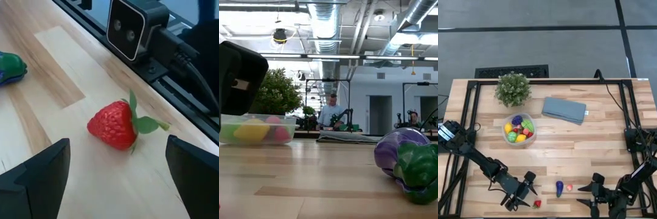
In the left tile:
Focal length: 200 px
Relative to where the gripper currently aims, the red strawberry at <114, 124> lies 0.0 centimeters to the left and 0.3 centimeters up.
